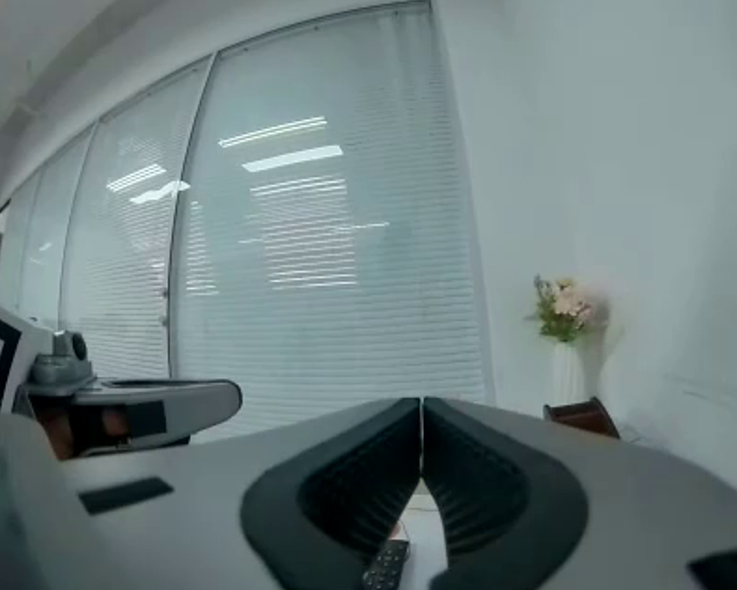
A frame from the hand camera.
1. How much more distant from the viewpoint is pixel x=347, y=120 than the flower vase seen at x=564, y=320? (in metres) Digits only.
0.32
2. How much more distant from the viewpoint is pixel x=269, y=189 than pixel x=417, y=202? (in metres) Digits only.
0.13
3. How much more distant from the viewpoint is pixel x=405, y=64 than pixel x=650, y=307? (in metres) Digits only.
0.46
